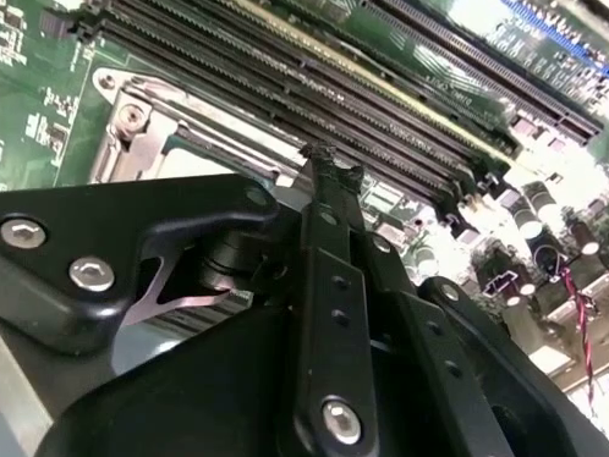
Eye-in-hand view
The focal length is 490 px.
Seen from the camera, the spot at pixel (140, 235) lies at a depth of 8 centimeters.
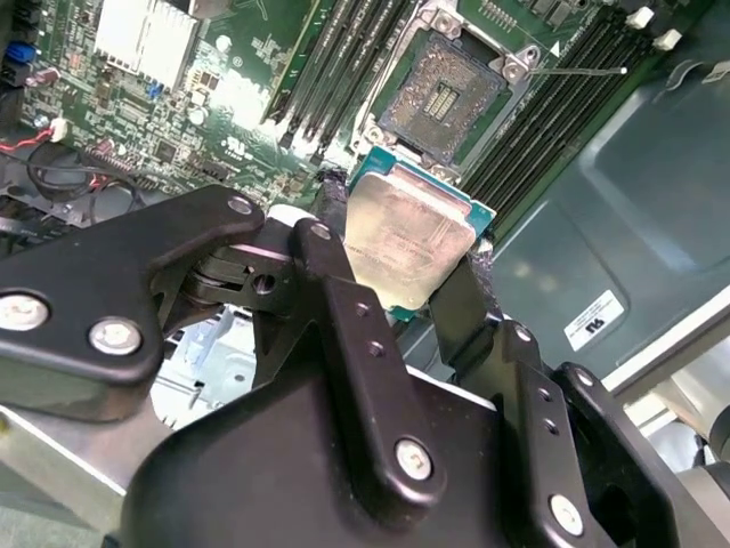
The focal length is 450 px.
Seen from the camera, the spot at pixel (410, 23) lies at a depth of 24 centimeters.
